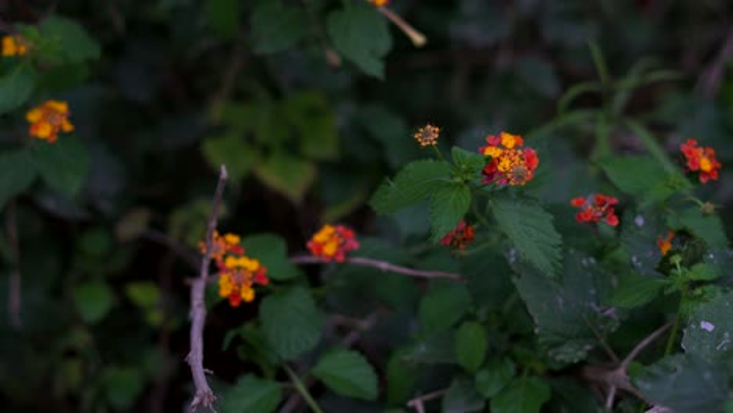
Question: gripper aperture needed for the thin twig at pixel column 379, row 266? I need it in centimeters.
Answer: 0.4 centimeters.

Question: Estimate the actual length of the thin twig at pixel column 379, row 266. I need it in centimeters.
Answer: 9.5 centimeters.

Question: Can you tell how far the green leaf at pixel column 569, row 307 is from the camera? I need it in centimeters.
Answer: 61.6 centimeters.

